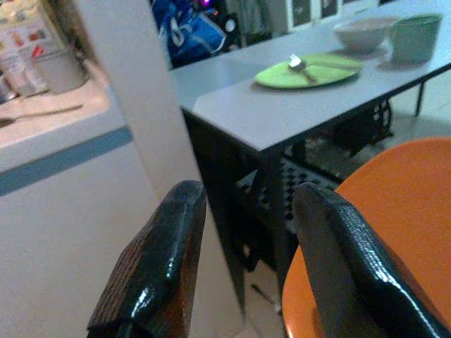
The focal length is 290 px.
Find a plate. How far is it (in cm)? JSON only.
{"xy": [279, 77], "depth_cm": 69.5}
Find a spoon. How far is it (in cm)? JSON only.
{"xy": [10, 120], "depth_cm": 53.2}
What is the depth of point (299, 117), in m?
0.498
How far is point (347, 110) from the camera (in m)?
0.486
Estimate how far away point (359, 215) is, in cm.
7.3
